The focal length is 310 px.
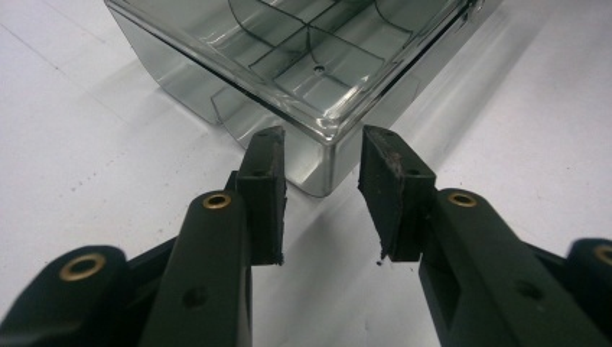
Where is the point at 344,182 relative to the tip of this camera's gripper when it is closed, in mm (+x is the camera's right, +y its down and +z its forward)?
(11, 8, 28)

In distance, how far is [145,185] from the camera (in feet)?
0.45

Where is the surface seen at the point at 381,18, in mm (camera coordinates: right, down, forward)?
(46, -95, 191)

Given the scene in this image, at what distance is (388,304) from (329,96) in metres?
0.10

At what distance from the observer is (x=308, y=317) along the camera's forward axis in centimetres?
10.9

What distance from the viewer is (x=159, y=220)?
12.9 cm

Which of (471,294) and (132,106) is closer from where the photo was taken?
(471,294)

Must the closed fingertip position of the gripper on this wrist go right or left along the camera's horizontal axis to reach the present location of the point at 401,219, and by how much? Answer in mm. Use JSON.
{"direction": "right", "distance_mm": 18}

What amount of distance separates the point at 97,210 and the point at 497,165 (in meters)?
0.17

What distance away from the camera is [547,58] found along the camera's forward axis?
172 millimetres

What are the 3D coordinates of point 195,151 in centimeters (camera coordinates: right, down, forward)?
(-5.2, -1.1, 14.7)

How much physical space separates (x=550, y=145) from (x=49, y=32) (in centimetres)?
29.2

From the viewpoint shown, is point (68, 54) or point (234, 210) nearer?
point (234, 210)

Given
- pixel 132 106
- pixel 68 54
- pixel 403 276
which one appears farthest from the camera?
pixel 68 54

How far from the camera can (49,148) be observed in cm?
15.0

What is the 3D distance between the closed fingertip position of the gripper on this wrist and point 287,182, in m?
0.03

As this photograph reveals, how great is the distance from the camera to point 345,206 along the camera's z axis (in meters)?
0.13

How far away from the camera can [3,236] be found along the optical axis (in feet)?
0.42

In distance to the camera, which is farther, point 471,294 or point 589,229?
point 589,229

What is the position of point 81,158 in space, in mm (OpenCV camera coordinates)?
(-106, -7, 146)

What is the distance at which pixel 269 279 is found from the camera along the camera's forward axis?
11.5 cm

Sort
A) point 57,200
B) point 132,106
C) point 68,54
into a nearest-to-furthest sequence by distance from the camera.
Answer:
1. point 57,200
2. point 132,106
3. point 68,54

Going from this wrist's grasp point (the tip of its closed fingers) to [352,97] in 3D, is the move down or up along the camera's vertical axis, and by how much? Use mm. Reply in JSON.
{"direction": "up", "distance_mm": 20}

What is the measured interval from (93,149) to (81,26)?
108mm

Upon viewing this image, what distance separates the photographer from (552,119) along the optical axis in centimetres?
15.0

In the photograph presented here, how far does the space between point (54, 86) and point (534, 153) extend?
0.815 ft

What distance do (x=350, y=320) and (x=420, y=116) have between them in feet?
0.33
